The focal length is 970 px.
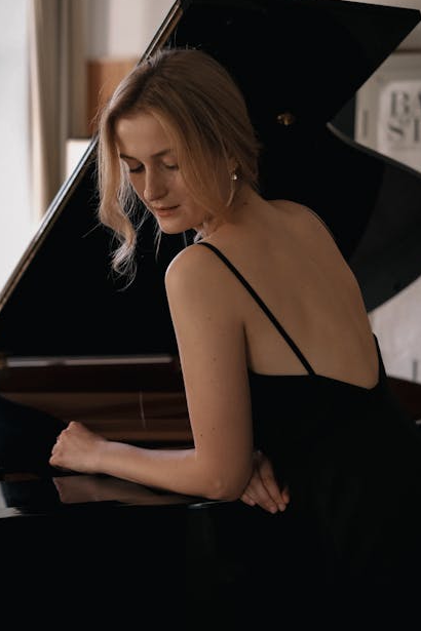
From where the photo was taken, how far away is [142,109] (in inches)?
54.6

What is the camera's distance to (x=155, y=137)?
1395 mm

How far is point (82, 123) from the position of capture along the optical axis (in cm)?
616

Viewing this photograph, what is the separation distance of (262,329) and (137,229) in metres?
0.88

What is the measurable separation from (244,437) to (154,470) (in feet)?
0.66

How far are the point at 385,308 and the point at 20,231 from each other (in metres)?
2.31

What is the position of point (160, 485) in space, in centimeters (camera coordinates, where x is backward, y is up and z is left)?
(-153, -27, 8)

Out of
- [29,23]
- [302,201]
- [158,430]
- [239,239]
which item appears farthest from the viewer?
[29,23]

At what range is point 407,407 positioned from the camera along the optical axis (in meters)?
3.06

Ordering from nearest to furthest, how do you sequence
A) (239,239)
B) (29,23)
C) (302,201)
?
(239,239), (302,201), (29,23)

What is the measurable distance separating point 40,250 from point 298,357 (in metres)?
1.17

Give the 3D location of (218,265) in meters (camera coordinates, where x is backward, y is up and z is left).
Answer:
(-1.35, 0.07, -0.01)

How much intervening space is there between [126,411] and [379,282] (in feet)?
3.31

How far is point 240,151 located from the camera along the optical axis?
1.41m

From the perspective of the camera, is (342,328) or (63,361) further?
(63,361)

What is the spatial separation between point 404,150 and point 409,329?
3.57 ft

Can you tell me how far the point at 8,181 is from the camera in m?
6.09

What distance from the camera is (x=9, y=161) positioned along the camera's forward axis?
6.06 m

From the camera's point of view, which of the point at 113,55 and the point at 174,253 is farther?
the point at 113,55

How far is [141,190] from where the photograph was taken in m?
1.49

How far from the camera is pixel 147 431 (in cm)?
225

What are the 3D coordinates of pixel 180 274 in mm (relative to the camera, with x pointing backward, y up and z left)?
(-1341, 57, 42)
